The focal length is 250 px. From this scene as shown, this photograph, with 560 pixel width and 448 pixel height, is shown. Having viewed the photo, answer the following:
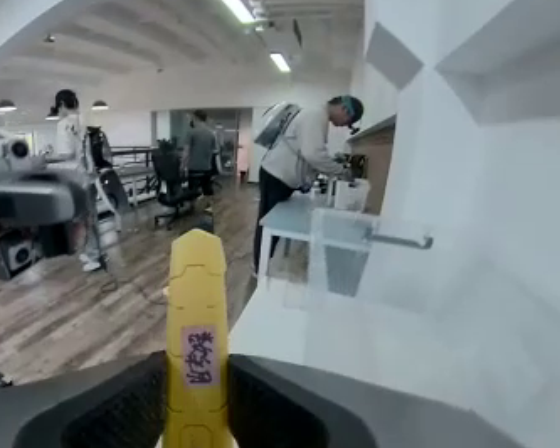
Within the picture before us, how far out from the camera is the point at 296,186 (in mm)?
2032

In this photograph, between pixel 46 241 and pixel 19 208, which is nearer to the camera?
pixel 19 208

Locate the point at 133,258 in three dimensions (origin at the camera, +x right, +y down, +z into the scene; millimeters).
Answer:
(-1436, 340, 2218)

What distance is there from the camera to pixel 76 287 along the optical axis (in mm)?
1577

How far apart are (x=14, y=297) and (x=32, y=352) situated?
731mm

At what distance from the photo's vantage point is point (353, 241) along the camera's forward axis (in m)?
0.648

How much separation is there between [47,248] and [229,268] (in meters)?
2.236

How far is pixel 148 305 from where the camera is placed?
1.622m

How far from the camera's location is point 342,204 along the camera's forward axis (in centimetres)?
191.9

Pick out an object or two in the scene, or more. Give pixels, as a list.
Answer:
- knife (199, 368)

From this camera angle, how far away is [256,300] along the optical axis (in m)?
0.728

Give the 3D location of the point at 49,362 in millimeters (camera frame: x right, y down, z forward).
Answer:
(-1227, 789, 899)

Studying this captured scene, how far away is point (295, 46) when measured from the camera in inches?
143.81

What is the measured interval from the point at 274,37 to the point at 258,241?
301.2 cm

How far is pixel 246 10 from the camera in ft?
8.264

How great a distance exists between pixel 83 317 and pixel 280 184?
1.789 meters

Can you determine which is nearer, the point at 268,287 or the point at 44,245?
the point at 44,245

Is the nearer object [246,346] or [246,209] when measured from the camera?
[246,346]
